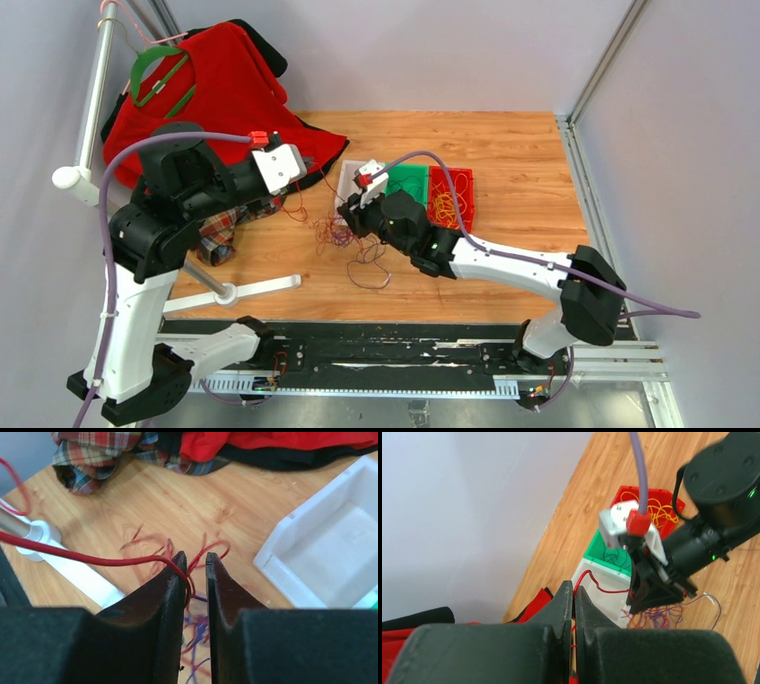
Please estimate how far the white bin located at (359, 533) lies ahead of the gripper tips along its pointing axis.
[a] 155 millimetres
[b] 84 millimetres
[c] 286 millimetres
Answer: a
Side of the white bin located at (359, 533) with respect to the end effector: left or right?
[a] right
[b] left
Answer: a
